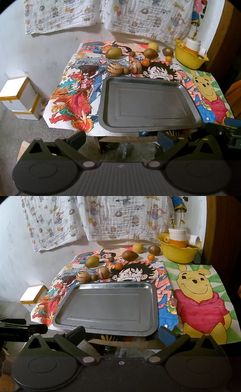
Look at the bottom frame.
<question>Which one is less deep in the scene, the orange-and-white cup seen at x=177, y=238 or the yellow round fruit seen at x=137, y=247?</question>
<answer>the orange-and-white cup</answer>
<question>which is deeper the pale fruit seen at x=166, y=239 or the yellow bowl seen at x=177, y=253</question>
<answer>the pale fruit</answer>
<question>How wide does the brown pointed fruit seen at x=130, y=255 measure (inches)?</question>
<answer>approximately 2.7in</answer>
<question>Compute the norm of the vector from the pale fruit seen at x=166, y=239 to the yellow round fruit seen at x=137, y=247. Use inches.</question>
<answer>approximately 6.1in</answer>
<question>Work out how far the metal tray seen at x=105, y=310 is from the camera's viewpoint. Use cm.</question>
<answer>approximately 32.3cm</answer>
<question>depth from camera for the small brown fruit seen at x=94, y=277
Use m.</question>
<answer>approximately 0.427m</answer>
